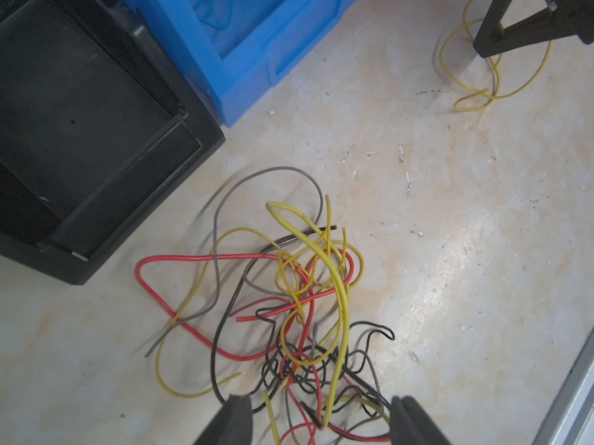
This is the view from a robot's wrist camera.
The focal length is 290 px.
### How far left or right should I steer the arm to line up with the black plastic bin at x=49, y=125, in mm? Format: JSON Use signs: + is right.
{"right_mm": -174}

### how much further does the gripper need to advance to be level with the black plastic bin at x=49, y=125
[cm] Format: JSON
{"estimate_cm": 14.2}

